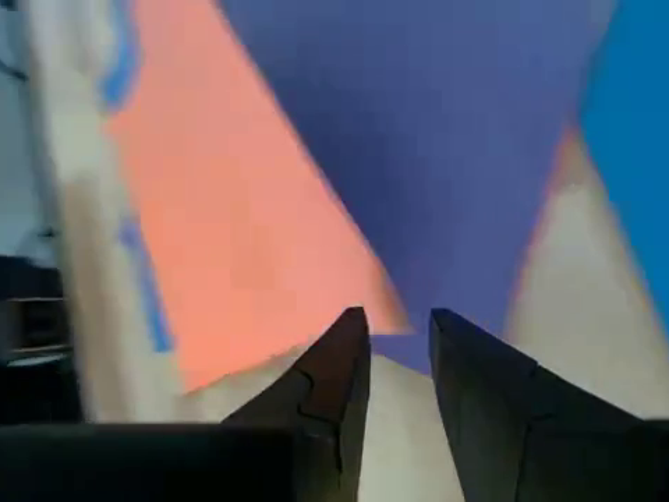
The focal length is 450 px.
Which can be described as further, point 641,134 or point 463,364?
point 641,134

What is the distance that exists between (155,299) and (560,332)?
28.9cm

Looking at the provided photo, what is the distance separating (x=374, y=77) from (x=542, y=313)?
0.17 m

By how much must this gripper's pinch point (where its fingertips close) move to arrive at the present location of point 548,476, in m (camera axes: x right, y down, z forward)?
(0.009, 0.008, -0.056)

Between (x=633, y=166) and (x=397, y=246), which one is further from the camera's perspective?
(x=397, y=246)

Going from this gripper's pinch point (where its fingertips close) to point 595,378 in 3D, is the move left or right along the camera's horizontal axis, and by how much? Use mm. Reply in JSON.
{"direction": "right", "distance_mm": 113}

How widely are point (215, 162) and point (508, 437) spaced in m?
0.32

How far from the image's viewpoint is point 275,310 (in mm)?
308

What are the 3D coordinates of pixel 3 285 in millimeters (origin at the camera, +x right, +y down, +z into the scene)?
(-276, 29, 392)

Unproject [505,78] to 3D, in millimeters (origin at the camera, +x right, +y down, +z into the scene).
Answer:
(95, -96, 247)

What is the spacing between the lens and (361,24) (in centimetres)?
29.4

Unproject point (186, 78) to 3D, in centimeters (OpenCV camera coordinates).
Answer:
(-11.6, -13.5, 36.3)

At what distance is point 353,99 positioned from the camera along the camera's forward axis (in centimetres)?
29.2

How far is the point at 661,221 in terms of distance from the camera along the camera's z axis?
20.8 cm

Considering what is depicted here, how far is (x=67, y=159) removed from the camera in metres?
0.43

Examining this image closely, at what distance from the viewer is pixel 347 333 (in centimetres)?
8.7

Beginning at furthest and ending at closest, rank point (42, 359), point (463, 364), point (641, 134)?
point (42, 359) → point (641, 134) → point (463, 364)

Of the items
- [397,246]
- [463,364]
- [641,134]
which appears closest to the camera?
[463,364]

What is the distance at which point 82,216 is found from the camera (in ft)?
1.34

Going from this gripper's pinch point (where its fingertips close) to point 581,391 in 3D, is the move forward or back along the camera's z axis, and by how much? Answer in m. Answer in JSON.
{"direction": "back", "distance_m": 0.044}

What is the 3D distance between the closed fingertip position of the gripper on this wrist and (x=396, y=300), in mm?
161

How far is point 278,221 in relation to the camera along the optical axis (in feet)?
1.02

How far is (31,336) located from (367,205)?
28.8 cm

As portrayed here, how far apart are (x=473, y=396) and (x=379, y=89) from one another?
243 millimetres

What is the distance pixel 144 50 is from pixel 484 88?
0.948 feet

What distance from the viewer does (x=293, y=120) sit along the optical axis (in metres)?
0.31

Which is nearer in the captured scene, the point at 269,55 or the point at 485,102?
the point at 485,102
